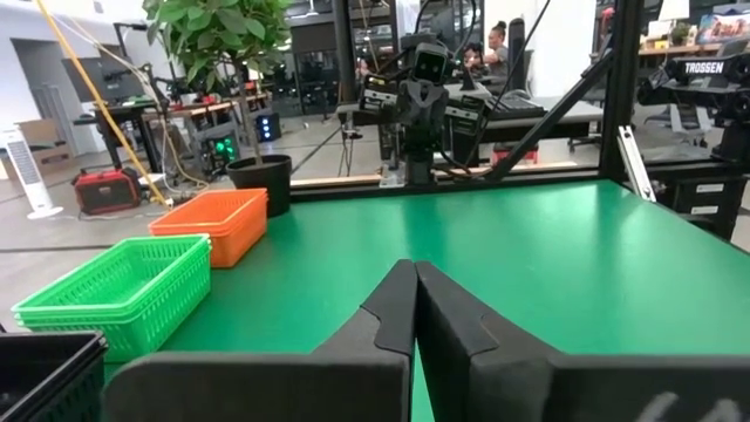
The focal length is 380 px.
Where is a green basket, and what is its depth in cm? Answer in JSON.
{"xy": [129, 273], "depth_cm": 46.5}
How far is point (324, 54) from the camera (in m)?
4.147
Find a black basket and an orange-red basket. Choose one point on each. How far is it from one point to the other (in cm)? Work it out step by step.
Black basket: pixel (40, 386), depth ≈ 24.6 cm
Orange-red basket: pixel (230, 217), depth ≈ 51.6 cm
Gap across the image ≈ 11.0 cm
Depth gap = 51.6 − 24.6 = 27.0 cm
Total distance = √(gap across the image² + depth gap²) = √(11.0² + 27.0²) = 29.2 cm
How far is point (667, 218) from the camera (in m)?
0.549
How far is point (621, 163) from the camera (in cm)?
73.3
